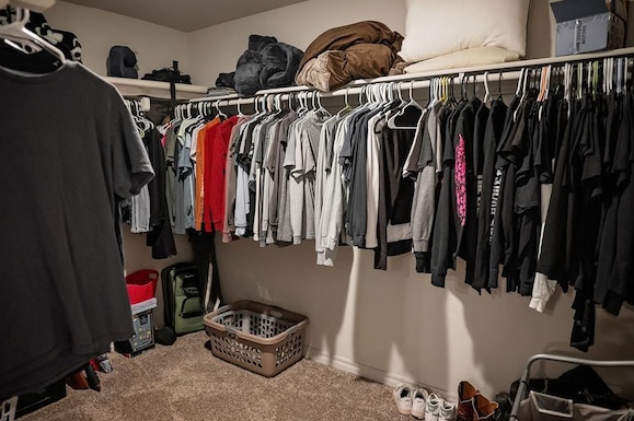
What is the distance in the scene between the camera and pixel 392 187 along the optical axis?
1962 mm

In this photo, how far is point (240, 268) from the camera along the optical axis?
3321 millimetres

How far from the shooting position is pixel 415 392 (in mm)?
2384

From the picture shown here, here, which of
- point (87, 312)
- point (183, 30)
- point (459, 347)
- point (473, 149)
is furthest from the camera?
point (183, 30)

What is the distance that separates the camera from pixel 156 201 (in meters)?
2.65

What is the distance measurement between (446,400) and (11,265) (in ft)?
7.41

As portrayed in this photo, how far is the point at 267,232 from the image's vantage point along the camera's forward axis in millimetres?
2328

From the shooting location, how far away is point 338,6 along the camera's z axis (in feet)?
8.61

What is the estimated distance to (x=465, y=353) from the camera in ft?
7.77

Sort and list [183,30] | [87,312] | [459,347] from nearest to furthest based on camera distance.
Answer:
[87,312] → [459,347] → [183,30]

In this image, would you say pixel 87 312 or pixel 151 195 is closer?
pixel 87 312

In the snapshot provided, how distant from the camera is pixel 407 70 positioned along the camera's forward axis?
2069 mm

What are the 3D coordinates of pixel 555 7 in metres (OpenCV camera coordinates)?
(0.92, -0.79, 1.65)

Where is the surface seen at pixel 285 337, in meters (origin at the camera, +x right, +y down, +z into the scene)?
(-0.20, 0.80, 2.68)

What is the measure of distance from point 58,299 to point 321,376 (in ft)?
6.62

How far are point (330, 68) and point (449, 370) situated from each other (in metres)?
1.79

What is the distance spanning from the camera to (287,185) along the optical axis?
2261 millimetres

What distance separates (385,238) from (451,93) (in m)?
0.73

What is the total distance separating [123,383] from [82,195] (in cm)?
198

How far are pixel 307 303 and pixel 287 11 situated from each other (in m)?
2.01

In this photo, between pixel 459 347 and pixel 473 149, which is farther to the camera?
pixel 459 347

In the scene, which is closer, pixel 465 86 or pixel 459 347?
pixel 465 86

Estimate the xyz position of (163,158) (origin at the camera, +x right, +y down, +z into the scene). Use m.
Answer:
(-0.99, -0.34, 2.69)
